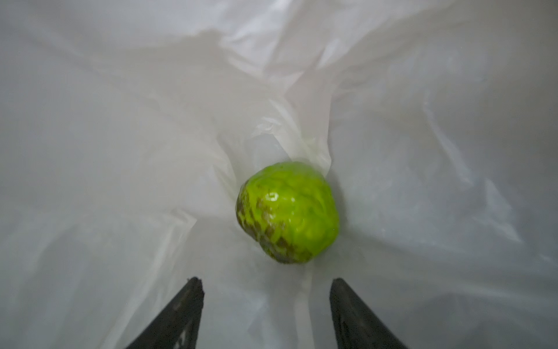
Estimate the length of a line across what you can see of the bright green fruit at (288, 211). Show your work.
Real span ≈ 7.2 cm
Edges: (253, 238), (327, 183)
Apparent span = sqrt((327 - 253)^2 + (238 - 183)^2) = 92 px
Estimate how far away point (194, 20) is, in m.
0.264
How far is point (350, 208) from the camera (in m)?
0.170
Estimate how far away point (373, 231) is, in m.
0.156
